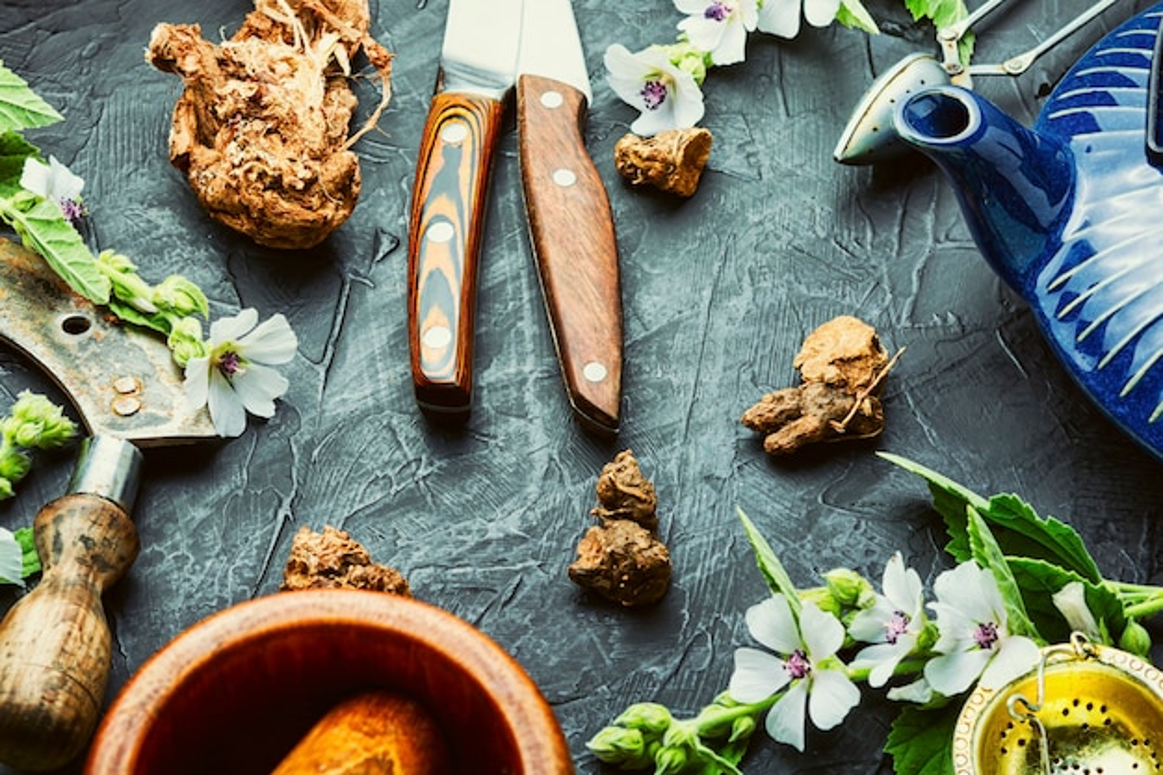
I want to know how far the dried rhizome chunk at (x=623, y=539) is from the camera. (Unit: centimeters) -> About 74.2 cm.
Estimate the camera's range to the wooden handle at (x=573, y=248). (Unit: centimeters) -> About 80.4 cm.
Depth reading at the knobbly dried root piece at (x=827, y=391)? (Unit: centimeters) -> About 77.4 cm.
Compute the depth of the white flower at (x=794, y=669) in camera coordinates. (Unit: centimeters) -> About 71.3 cm.
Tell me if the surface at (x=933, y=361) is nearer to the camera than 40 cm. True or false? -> False.
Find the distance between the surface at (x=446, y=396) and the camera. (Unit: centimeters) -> About 77.5 cm.
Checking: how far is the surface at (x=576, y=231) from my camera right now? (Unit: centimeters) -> About 80.8 cm.
